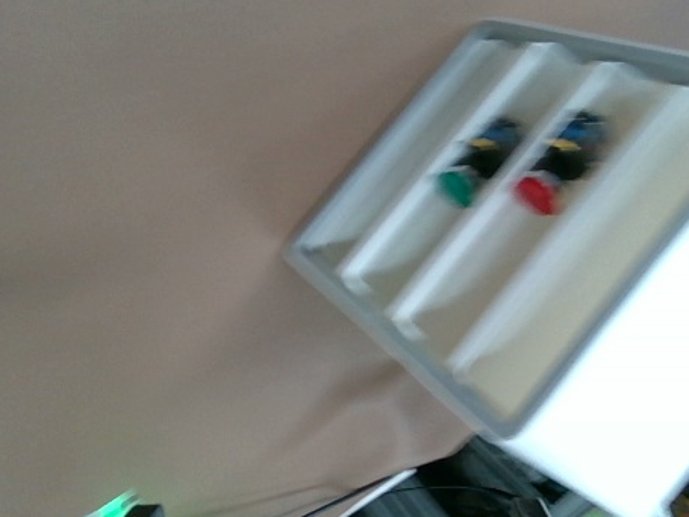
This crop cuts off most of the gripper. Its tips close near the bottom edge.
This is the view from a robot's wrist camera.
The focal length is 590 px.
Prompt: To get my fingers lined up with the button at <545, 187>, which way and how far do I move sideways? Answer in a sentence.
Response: I'd say 12.9 centimeters right.

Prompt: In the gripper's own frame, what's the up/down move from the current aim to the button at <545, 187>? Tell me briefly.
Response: About 11.5 centimeters up.

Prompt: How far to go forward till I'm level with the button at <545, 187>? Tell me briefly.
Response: 26.6 centimeters along the approach axis.

